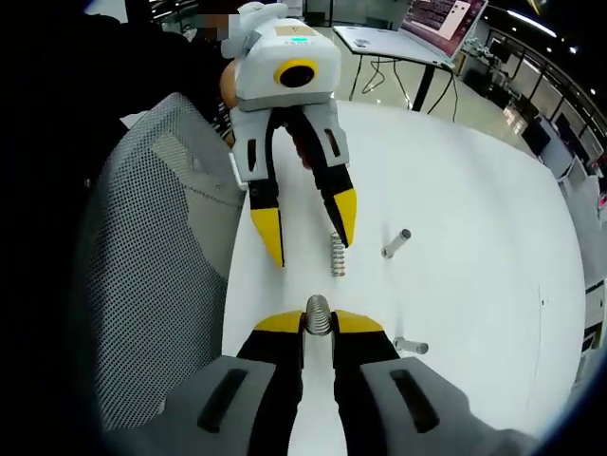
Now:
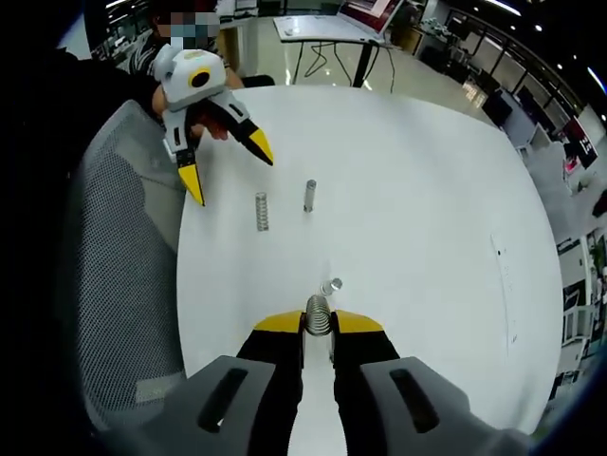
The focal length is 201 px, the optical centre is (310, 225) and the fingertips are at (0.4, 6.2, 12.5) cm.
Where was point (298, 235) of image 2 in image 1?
[375, 284]
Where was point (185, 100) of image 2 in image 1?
[267, 99]
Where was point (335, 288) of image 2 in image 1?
[419, 353]
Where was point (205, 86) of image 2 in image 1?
[302, 89]
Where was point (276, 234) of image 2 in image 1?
[351, 280]
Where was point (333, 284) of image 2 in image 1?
[419, 349]
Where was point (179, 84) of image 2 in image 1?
[260, 73]
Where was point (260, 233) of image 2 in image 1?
[334, 278]
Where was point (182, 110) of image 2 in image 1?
[263, 112]
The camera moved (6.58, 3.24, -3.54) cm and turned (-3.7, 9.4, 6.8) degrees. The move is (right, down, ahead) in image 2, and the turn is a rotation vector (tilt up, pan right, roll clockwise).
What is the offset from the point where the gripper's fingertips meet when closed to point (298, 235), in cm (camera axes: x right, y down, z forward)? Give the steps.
Match in image 1: (375, 284)
Lens distortion: too large to triangulate
Estimated depth ≈ 26.6 cm
Right of the camera = (x - centre x) * depth / focal length = (298 - 310) * 26.6 / 201 = -1.6 cm
Down from the camera = (y - centre y) * depth / focal length = (235 - 225) * 26.6 / 201 = 1.3 cm
From the fingertips = (right, down, depth) - fingertips = (-1.6, 1.3, 26.6) - (0.4, 6.2, 12.5) = (-2.0, -4.9, 14.1) cm
Would the fingertips close on that exact spot? no
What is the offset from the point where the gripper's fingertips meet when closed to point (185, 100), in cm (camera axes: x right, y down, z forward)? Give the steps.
Match in image 1: (267, 99)
Lens distortion: too large to triangulate
Estimated depth ≈ 16.0 cm
Right of the camera ≈ -14.0 cm
Down from the camera ≈ -14.0 cm
From the fingertips = (right, down, depth) - fingertips = (-14.0, -14.0, 16.0) - (0.4, 6.2, 12.5) = (-14.4, -20.2, 3.5) cm
Would the fingertips close on that exact spot? no
